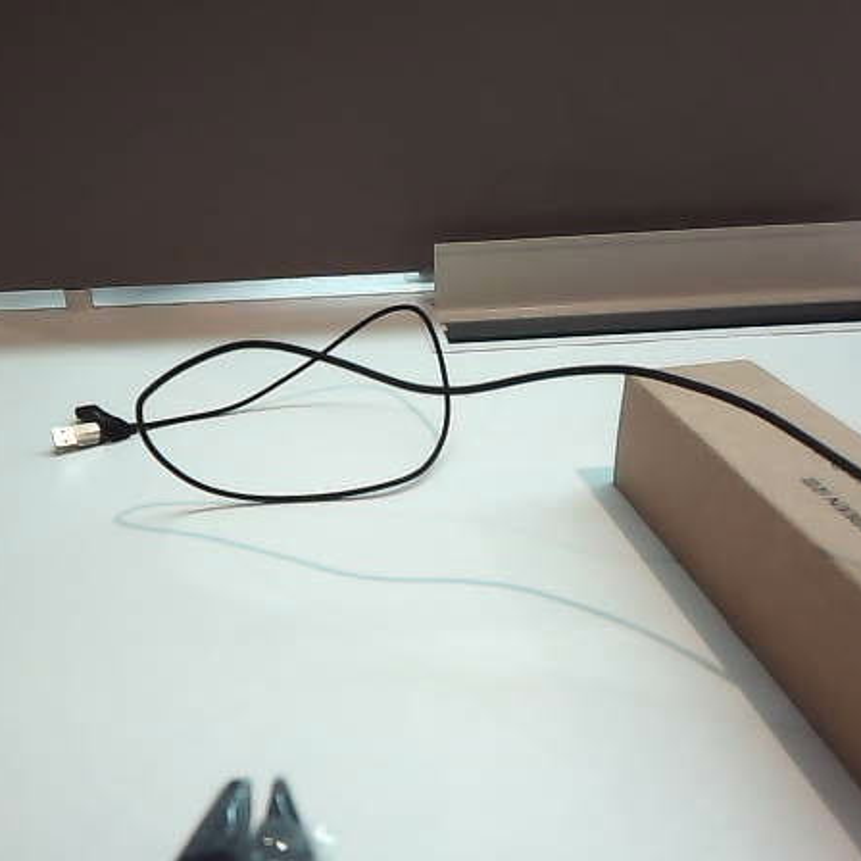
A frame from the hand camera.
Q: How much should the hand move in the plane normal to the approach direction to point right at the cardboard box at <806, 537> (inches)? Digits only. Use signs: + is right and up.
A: (6.7, -3.6)
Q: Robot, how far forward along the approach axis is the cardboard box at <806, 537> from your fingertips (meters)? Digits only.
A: 0.193
